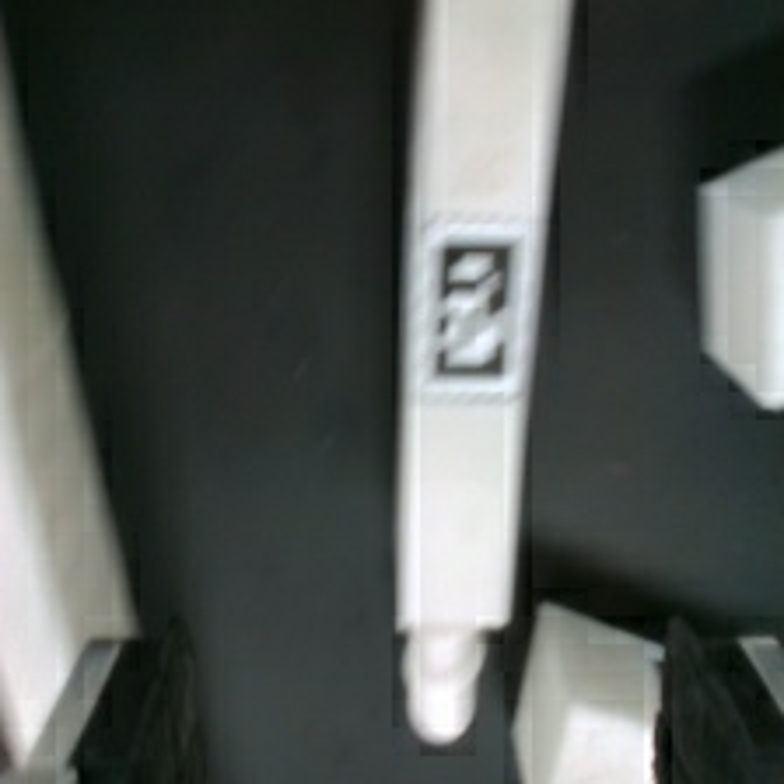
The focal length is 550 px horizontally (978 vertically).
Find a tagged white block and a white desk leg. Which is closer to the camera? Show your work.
Tagged white block: pixel (740, 215), depth: about 14.9 cm
White desk leg: pixel (491, 71), depth: about 12.7 cm
Compare the depths: 12.7 < 14.9
Closer to the camera: white desk leg
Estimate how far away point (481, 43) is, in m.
0.126
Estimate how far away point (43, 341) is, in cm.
15.3
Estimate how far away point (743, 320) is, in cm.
15.2
